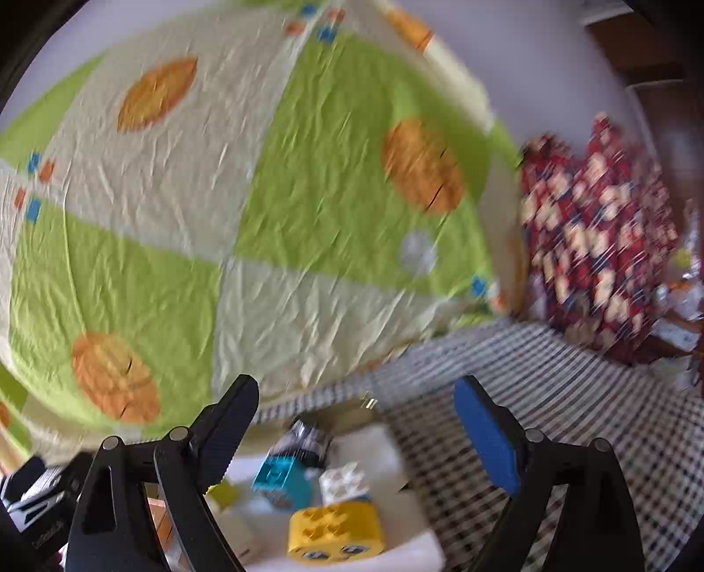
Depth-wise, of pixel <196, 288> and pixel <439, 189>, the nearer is pixel <196, 288>.
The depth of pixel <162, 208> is 10 in.
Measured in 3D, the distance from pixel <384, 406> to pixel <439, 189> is 13 in.
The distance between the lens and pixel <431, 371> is 13 in.
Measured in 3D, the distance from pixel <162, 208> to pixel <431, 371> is 16 in.
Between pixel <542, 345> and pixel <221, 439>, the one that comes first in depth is pixel <221, 439>.
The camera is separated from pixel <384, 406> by 12 in.
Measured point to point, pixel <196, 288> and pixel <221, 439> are 11 in apart.
